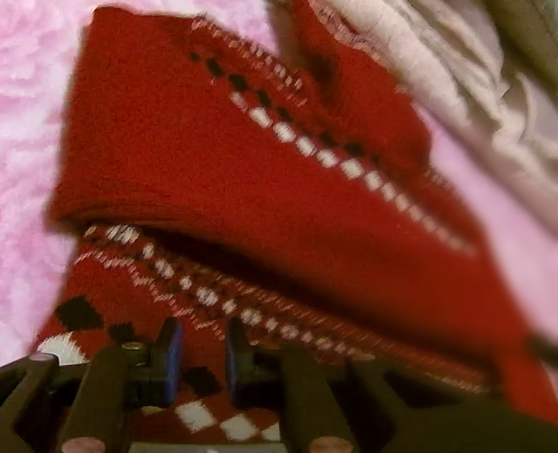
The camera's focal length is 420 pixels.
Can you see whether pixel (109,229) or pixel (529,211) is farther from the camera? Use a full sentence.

Of pixel (109,229) and pixel (529,211), the more remote from the camera is pixel (529,211).

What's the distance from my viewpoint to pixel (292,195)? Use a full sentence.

Measured from the camera, pixel (292,195) is 27.2 centimetres away.

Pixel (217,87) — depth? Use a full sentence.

From the viewpoint of this photo, pixel (217,87) is 27.4 centimetres away.

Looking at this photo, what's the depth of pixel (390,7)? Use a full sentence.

Pixel (390,7) is at a depth of 43.2 centimetres.

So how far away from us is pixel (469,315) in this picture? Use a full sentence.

The depth at pixel (469,315) is 35.1 centimetres.

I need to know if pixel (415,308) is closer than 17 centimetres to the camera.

Nope

